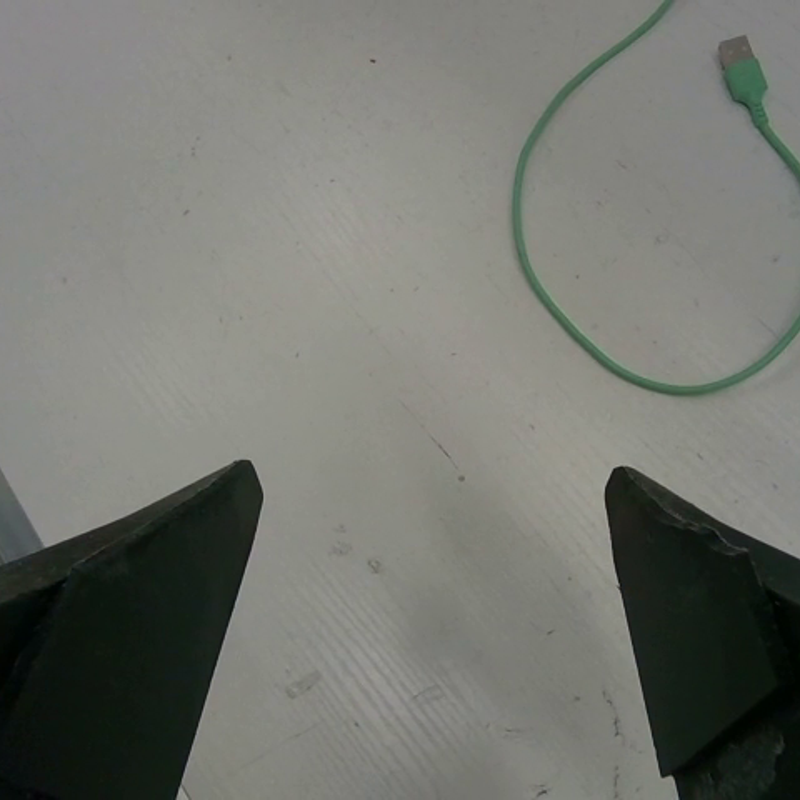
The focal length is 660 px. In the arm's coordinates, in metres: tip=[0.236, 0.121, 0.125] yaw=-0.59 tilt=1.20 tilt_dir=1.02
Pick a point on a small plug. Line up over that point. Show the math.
Small plug: pixel (735, 54)
Going straight down, the gripper lands at: (470, 537)
Gap right in the picture ≈ 0.120 m
Gap up in the picture ≈ 0.209 m
Picture right, in the arm's axes = (cos(yaw), sin(yaw)) = (cos(-0.59), sin(-0.59)) = (0.831, -0.556)
Picture up, in the arm's axes = (-sin(yaw), cos(yaw)) = (0.556, 0.831)
Move = gap right * picture right + gap up * picture up = 0.120 * (0.831, -0.556) + 0.209 * (0.556, 0.831) = (0.216, 0.107) m
Target = tip + move = (0.236, 0.121) + (0.216, 0.107) = (0.452, 0.228) m
Length of the move = sqrt(0.216^2 + 0.107^2) = 0.241 m
Lined up before the move (within 0.02 m)? 0.241 >= 0.02, so no
